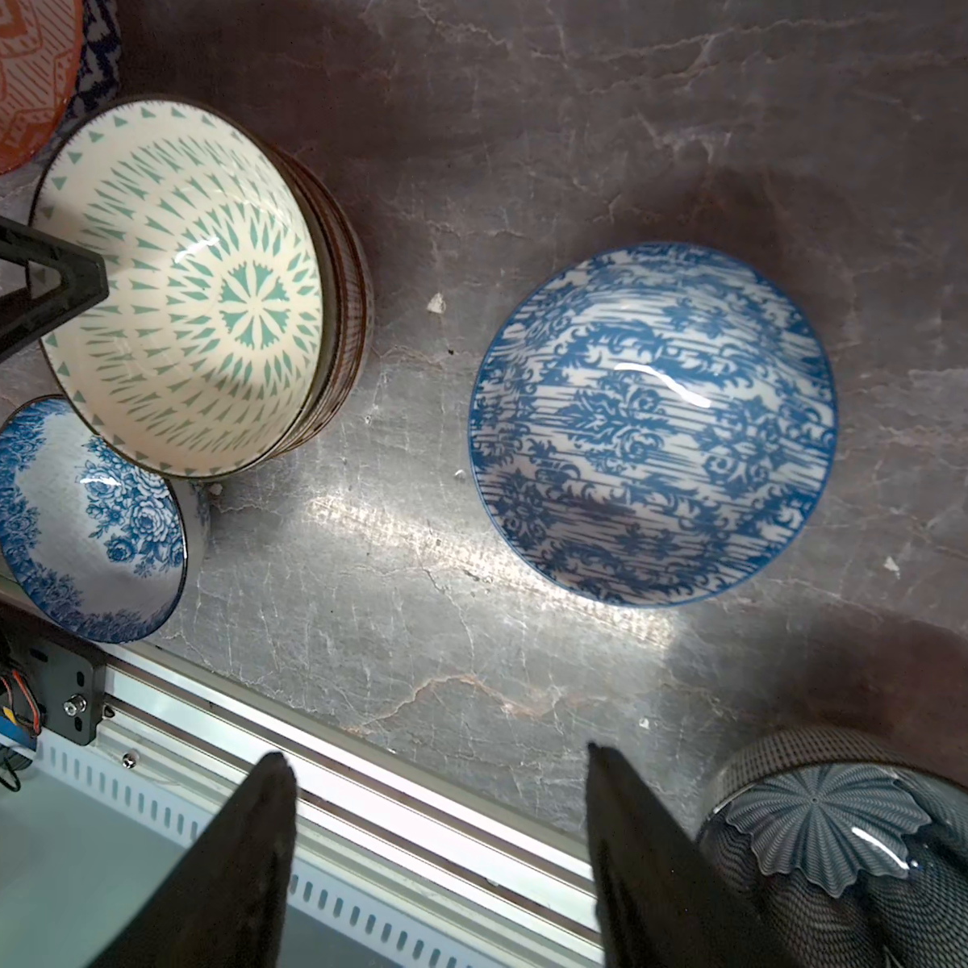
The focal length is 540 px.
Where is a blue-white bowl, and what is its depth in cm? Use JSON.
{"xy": [654, 388], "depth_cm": 22.6}
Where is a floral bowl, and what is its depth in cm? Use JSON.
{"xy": [874, 861], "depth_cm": 23.7}
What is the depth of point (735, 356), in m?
0.202
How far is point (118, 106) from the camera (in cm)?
16.9
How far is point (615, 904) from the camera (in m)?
0.083
